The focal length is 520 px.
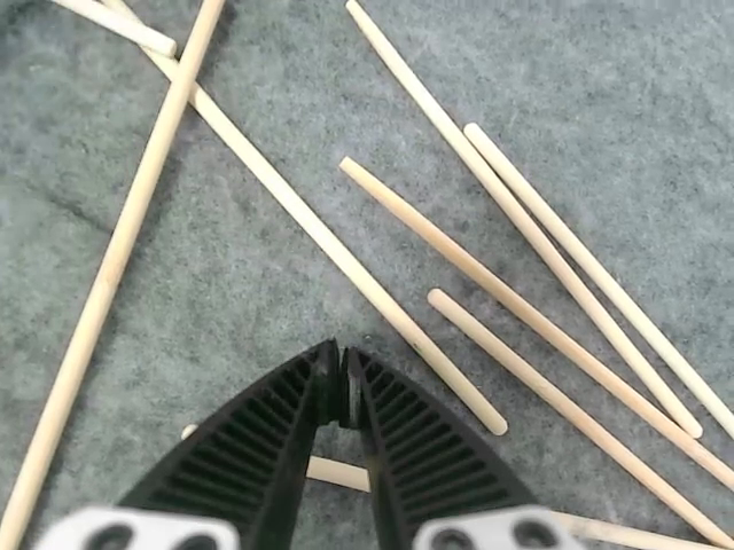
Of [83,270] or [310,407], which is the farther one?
[83,270]

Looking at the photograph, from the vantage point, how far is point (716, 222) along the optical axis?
0.203 meters

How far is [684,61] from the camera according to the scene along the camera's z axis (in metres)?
0.217

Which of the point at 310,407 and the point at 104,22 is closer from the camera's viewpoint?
the point at 310,407

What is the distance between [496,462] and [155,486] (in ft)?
0.180

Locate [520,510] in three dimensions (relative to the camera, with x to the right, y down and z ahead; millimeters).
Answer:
(23, 35, 77)

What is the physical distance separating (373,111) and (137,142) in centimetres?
7.6

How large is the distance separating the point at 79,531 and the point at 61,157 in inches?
4.53

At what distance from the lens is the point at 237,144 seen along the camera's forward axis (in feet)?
0.526

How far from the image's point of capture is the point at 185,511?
0.078 meters

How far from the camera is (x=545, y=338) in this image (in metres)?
0.173

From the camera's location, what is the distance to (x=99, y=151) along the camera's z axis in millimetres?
152

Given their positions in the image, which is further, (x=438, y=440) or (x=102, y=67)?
(x=102, y=67)

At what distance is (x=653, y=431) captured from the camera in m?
0.176

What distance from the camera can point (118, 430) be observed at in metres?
0.138

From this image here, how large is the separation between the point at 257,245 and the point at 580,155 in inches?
4.86

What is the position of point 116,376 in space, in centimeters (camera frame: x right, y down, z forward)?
(-6.6, 2.9, 14.1)

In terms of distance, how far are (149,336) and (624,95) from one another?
0.633 ft

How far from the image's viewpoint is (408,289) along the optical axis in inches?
6.55

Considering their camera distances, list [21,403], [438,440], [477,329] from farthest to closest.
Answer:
[477,329]
[21,403]
[438,440]

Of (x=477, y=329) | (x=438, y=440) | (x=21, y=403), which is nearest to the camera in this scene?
(x=438, y=440)

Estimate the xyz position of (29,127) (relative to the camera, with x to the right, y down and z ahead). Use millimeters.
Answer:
(-95, -41, 149)

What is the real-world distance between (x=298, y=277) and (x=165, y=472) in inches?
3.17
